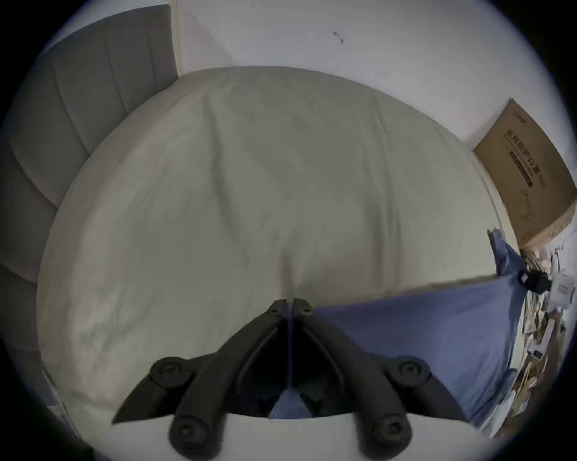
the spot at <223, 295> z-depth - 4.7 in
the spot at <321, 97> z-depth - 11.6 in
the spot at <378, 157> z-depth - 8.5 in
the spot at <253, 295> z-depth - 4.9 in
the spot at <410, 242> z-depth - 6.3 in
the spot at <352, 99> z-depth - 12.8 in
